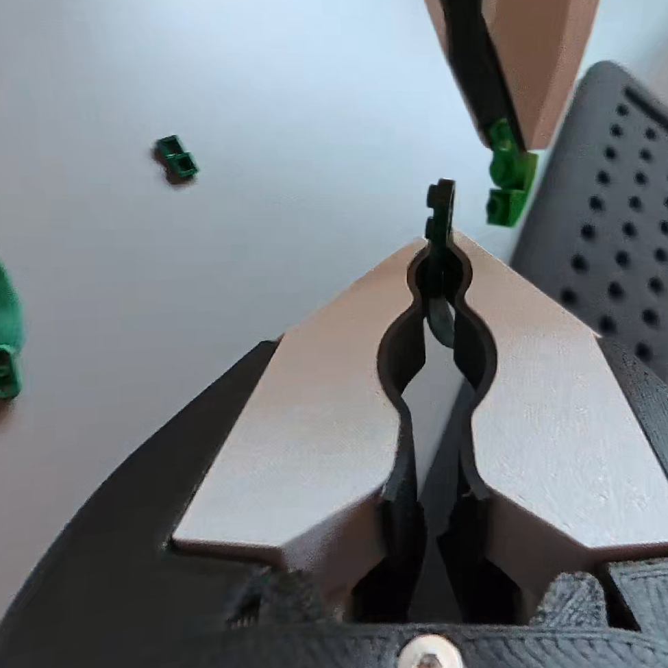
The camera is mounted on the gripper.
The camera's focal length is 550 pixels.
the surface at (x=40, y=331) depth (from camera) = 19.1 centimetres
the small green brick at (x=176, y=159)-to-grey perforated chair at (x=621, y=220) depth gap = 4.6 centimetres
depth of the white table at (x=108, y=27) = 22.9 centimetres
